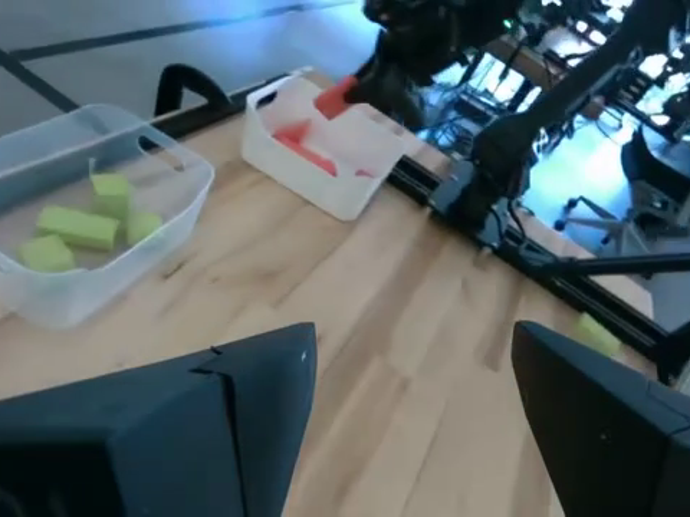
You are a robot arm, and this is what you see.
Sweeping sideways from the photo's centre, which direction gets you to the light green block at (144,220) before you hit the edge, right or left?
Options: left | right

left

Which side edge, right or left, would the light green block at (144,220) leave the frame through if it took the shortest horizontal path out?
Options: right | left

left

